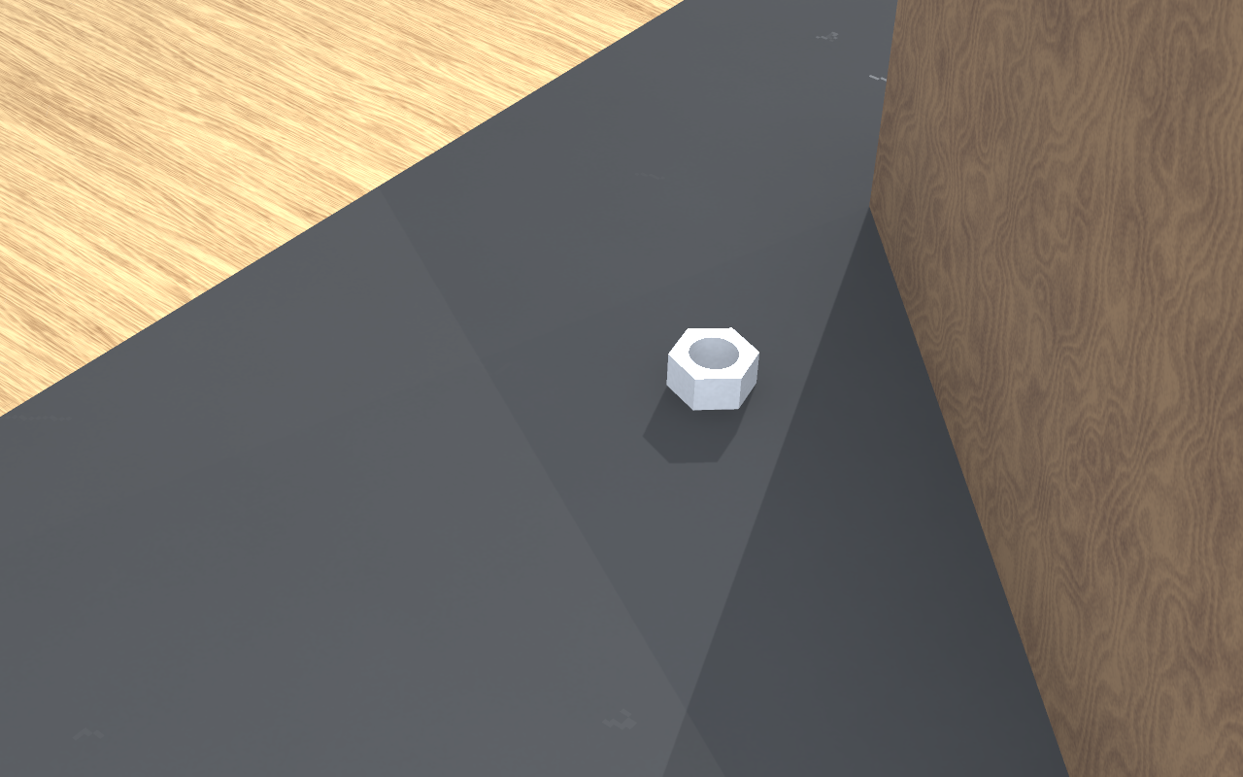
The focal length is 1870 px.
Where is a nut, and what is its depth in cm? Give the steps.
Location: (712, 368)
Opposite edges: (667, 369), (756, 369)
Span in the image = 756 − 667 = 89 px
Real span ≈ 1.4 cm
Depth = focal length × real span / span in the image = 1870 × 1.4 / 89 = 29.4 cm
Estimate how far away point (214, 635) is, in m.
0.262
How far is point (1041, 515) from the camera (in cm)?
25.4
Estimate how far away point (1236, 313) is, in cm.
18.9
